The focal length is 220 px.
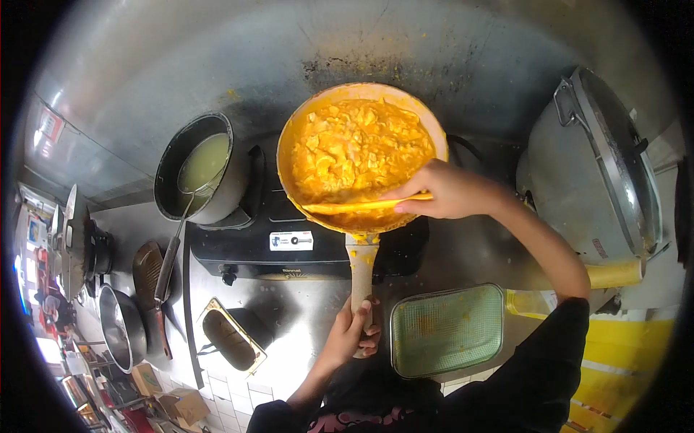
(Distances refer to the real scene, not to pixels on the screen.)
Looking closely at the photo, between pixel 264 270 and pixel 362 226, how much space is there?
264 millimetres

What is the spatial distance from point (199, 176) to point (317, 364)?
45.5 centimetres

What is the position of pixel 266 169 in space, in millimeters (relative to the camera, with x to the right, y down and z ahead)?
(-203, -100, 495)

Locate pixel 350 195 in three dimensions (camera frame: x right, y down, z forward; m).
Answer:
(-0.004, -0.028, 0.380)

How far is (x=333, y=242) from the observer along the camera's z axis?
0.442 metres

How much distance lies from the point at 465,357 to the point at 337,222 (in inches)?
18.42

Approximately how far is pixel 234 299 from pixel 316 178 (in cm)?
42.5

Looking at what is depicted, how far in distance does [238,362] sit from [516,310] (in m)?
0.688

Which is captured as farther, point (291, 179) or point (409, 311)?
point (409, 311)

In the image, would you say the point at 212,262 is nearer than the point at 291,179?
No

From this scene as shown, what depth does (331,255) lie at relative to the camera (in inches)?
17.35

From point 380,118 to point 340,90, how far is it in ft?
0.347

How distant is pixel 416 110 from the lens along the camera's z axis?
404 mm

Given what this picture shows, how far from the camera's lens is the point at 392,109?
42.8 centimetres

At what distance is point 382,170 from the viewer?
0.384 m

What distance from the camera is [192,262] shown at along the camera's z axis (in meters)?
0.563

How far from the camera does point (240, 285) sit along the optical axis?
1.772 ft

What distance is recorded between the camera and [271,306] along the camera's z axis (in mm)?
511

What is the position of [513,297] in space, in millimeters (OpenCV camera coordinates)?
(425, 225, 442)

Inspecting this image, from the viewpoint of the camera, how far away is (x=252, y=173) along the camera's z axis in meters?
0.483
